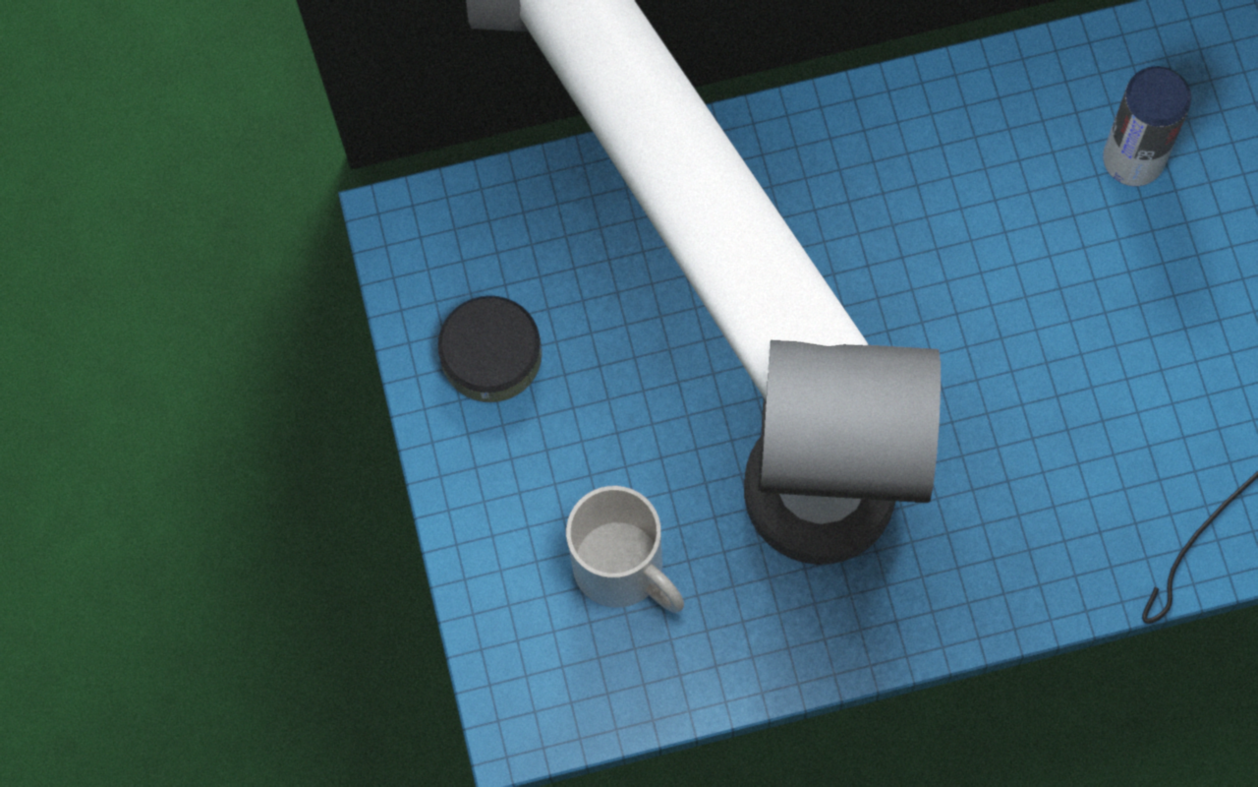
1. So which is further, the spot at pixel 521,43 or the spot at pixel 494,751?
The spot at pixel 521,43 is the farther one.
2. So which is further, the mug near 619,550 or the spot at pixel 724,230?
The mug near 619,550 is the farther one.
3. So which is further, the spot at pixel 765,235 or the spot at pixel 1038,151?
The spot at pixel 1038,151 is the farther one.
